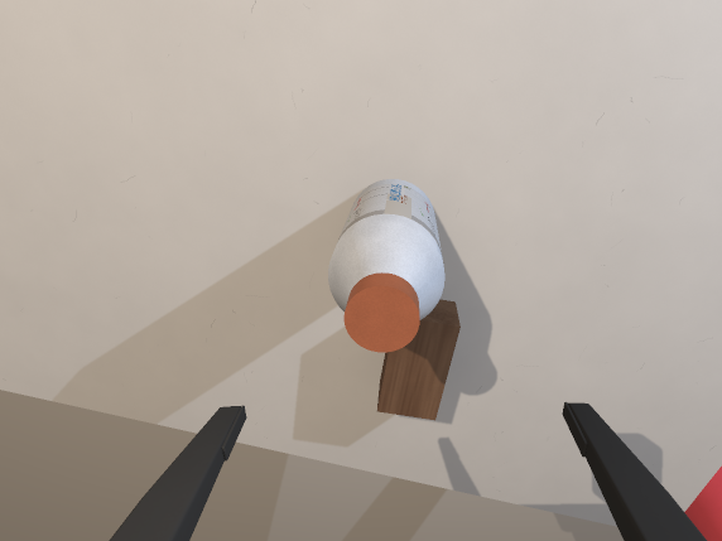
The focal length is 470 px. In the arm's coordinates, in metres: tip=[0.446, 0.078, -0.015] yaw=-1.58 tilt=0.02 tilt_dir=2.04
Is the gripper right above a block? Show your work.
Block: pixel (420, 366)
Going straight down, the gripper lands at: (405, 325)
Gap right in the image: about 0.009 m
Gap up in the image: about -0.086 m
Image right, in the arm's axes = (cos(yaw), sin(yaw)) = (cos(-1.58), sin(-1.58)) = (-0.009, -1.000)
Image up, in the arm's axes = (-sin(yaw), cos(yaw)) = (1.000, -0.009)
Move = gap right * image right + gap up * image up = 0.009 * (-0.009, -1.000) + (-0.086) * (1.000, -0.009) = (-0.086, -0.008) m
Target = tip + move = (0.446, 0.078) + (-0.086, -0.008) = (0.360, 0.070) m
Length of the move = sqrt((-0.086)^2 + (-0.008)^2) = 0.086 m
Lined up (within 0.02 m)? 0.086 >= 0.02, so no
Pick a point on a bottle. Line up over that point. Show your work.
Bottle: pixel (388, 265)
Going straight down, the gripper lands at: (405, 325)
Gap right in the image: about -0.007 m
Gap up in the image: about 0.018 m
Image right, in the arm's axes = (cos(yaw), sin(yaw)) = (cos(-1.58), sin(-1.58)) = (-0.009, -1.000)
Image up, in the arm's axes = (-sin(yaw), cos(yaw)) = (1.000, -0.009)
Move = gap right * image right + gap up * image up = -0.007 * (-0.009, -1.000) + 0.018 * (1.000, -0.009) = (0.018, 0.007) m
Target = tip + move = (0.446, 0.078) + (0.018, 0.007) = (0.464, 0.085) m
Length of the move = sqrt(0.018^2 + 0.007^2) = 0.019 m
Lined up before moving (within 0.02 m)? 0.019 < 0.02, so yes
